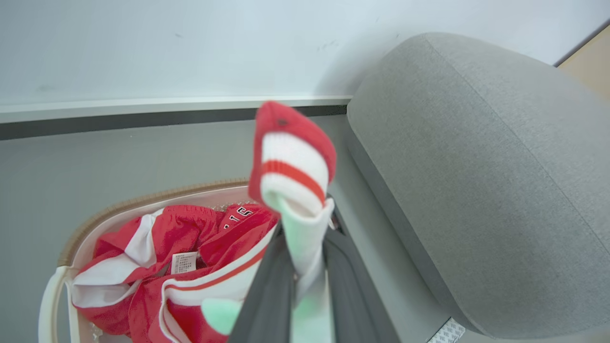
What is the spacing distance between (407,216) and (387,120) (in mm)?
194

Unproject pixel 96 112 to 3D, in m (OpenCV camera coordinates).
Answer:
(-0.370, -0.124, 0.396)

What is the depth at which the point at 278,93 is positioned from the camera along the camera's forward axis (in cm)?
56.4

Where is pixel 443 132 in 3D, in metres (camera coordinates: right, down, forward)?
(0.225, -0.082, 0.377)

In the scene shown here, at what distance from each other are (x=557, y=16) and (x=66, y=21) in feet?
4.45

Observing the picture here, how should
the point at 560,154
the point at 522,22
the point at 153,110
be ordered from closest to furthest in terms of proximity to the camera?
the point at 560,154 → the point at 153,110 → the point at 522,22

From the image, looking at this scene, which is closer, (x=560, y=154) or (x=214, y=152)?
(x=560, y=154)

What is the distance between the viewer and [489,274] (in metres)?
0.35

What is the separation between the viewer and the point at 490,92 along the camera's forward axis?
351 millimetres

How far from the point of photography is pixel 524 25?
73.0cm

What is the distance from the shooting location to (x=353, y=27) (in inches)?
19.24

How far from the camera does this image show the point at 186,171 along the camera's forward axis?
1.504 ft

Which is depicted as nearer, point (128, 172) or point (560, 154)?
point (560, 154)

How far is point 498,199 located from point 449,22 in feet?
1.72

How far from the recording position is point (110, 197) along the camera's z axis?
1.260 feet

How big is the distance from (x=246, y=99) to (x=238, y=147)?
110mm

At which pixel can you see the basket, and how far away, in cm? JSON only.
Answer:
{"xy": [145, 200], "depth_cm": 26.4}

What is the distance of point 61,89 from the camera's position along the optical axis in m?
0.35
